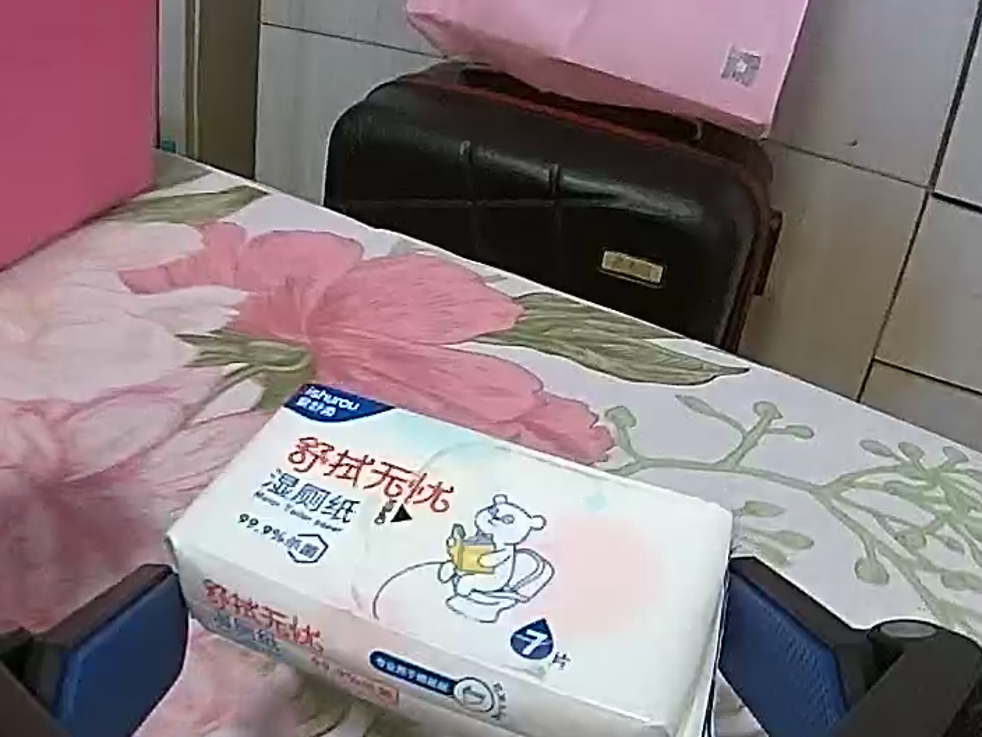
Operator: How about the wipes pack, does it exceed 28 millimeters across? Write 1 for yes and 0 for no.
Robot: 1
